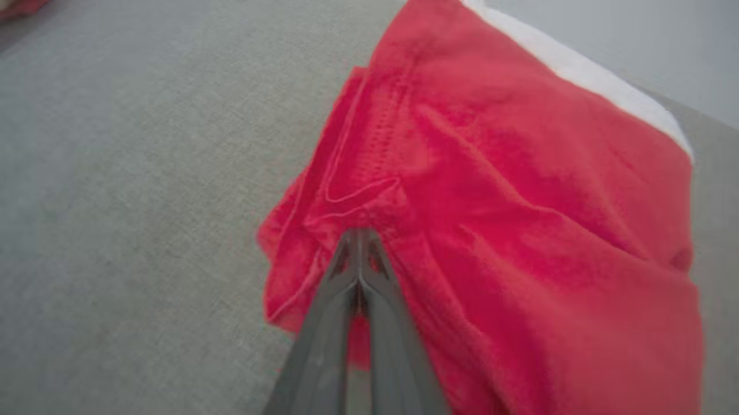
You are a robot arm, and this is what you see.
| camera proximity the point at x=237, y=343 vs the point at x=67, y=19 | the point at x=237, y=343 |
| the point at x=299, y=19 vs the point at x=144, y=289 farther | the point at x=299, y=19 |
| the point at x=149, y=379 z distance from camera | 10.7cm |
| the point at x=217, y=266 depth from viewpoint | 12.4cm |
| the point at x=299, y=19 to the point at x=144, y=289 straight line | 21.8cm |
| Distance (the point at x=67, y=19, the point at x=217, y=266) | 29.5cm |
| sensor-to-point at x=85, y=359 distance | 11.0cm |
